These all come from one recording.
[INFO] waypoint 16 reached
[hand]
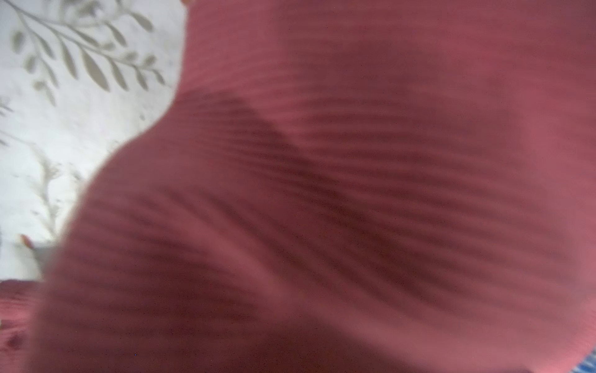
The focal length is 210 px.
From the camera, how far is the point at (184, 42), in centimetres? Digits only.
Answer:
7.5
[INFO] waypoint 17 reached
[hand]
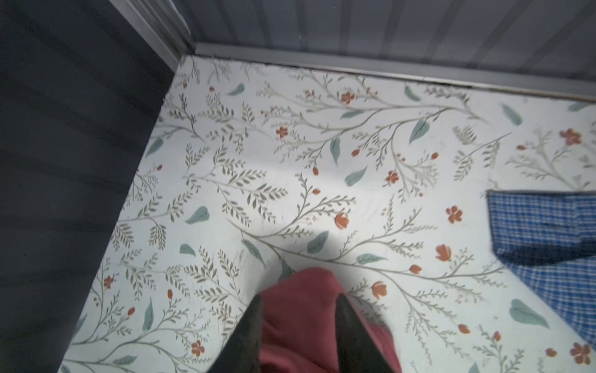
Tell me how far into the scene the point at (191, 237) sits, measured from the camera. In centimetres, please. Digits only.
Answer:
25.3
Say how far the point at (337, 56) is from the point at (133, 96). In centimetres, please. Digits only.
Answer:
30.3
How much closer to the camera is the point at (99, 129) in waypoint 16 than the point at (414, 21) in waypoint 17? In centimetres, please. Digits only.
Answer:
15.5
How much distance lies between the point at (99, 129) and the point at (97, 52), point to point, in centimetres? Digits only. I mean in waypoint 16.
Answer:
2.7
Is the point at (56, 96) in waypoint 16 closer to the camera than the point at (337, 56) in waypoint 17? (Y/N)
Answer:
Y
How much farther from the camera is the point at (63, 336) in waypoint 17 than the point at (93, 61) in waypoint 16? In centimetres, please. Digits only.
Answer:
19.3
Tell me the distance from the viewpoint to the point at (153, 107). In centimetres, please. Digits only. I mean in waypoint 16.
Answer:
8.3
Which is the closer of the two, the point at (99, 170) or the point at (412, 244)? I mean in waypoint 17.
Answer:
point at (412, 244)
